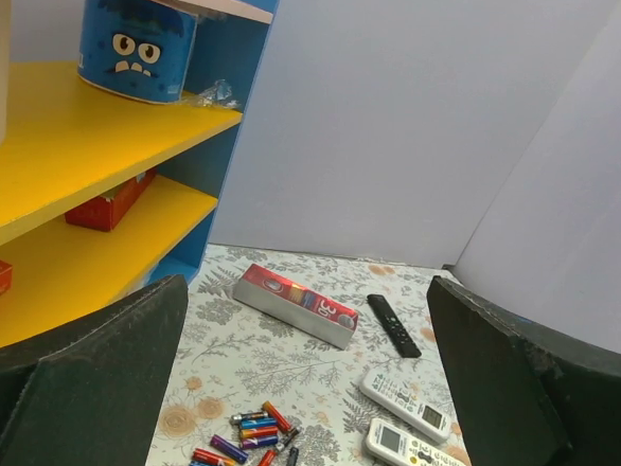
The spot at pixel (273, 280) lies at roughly 0.674 m from the camera.
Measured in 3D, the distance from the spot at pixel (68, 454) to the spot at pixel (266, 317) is 0.583 m.
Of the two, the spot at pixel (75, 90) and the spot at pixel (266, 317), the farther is the spot at pixel (266, 317).
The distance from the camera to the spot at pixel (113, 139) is 0.342 m.
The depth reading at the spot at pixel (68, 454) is 0.079 m.
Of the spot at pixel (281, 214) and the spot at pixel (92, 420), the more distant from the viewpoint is the spot at pixel (281, 214).
